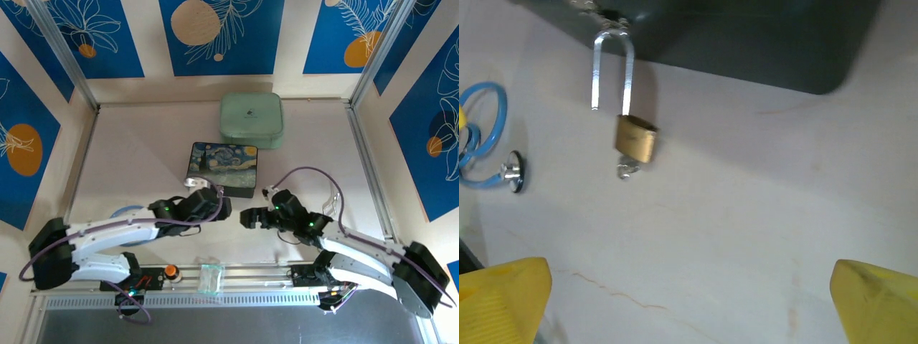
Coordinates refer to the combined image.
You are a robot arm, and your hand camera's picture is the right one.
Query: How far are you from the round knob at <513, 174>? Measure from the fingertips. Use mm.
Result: 271 mm.
